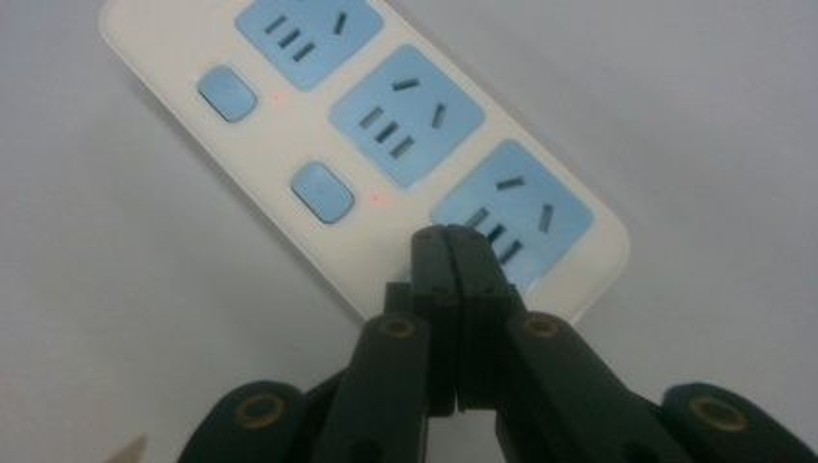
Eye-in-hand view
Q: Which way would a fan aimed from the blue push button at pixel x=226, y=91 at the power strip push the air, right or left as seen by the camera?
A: Right
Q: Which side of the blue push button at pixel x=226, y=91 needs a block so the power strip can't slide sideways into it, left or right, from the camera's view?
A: Right
